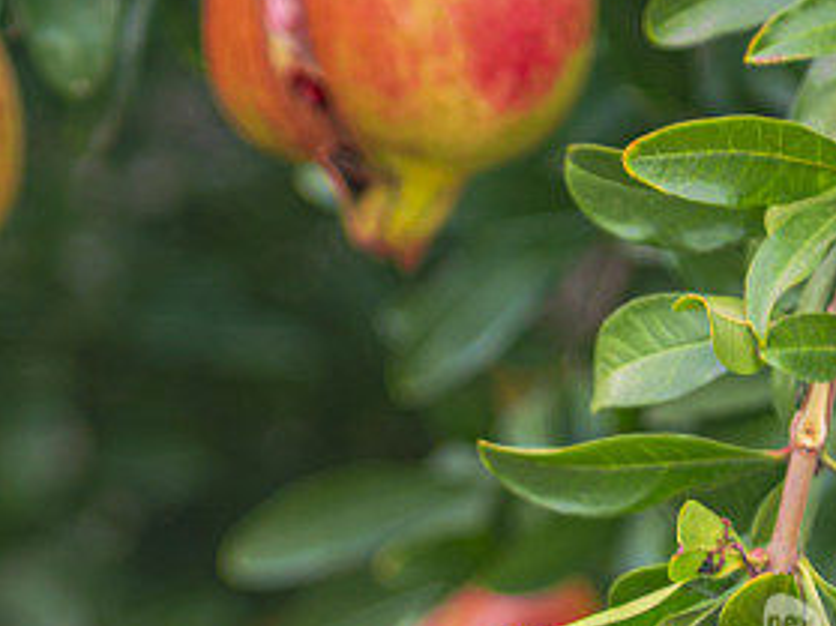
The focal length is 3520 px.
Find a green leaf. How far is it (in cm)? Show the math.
Position in the image: (627, 471)
Opposite edges: (489, 471), (777, 465)
Size in the image = sqrt((777 - 489)**2 + (471 - 465)**2) = 288 px
Actual size ~ 5.1 cm
Depth = focal length * actual size / size in the image = 3520 * 5.1 / 288 = 62.3 cm
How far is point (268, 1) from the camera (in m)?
0.741
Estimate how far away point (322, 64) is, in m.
0.741
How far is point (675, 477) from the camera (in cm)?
62.1
